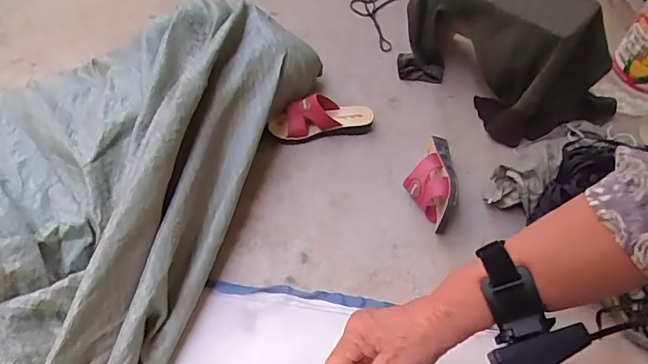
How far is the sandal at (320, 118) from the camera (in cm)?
101.5
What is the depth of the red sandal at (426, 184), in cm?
90.2
